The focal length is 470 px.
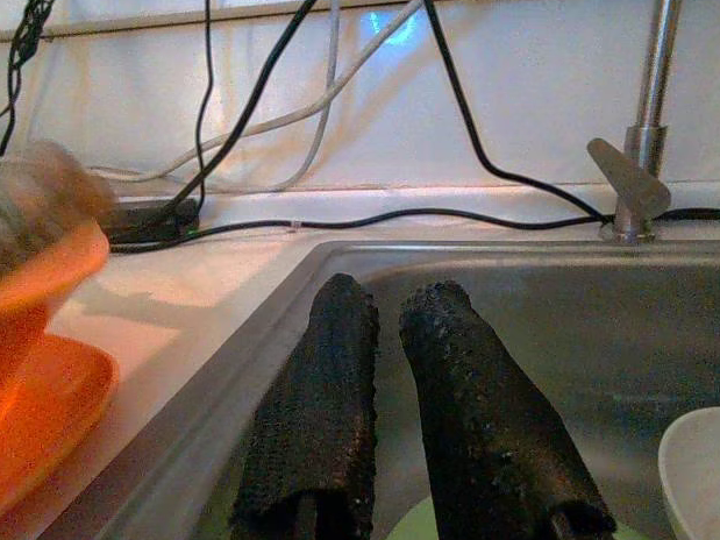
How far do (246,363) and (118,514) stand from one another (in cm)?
9.3

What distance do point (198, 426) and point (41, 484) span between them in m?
0.05

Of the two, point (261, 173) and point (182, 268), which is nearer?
point (182, 268)

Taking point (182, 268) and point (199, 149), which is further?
point (199, 149)

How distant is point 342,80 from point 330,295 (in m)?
0.30

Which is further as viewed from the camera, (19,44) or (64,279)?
(19,44)

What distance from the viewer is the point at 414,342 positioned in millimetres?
92

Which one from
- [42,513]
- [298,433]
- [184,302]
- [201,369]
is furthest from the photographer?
[184,302]

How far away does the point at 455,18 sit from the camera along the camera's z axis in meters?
0.39

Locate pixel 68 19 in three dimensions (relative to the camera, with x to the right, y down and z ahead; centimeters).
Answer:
(-27.5, -23.6, 43.5)

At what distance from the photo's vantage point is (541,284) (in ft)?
1.15

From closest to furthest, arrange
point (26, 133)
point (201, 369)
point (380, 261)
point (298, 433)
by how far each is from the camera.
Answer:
point (298, 433), point (201, 369), point (380, 261), point (26, 133)

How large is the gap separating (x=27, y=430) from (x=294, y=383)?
0.560 feet

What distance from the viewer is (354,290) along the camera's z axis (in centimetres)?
9.8

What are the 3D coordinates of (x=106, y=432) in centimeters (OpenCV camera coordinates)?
(-9.8, 6.2, 17.9)

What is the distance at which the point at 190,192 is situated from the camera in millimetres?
414

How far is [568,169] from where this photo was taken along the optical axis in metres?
0.42

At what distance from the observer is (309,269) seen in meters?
0.35

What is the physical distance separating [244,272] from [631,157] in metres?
0.31

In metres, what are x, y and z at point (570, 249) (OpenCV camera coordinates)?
(0.163, -0.016, 0.361)

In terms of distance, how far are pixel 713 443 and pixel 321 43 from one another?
1.372ft

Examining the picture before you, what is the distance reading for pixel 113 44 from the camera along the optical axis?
44.4 cm

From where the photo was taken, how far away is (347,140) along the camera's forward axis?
1.439 feet
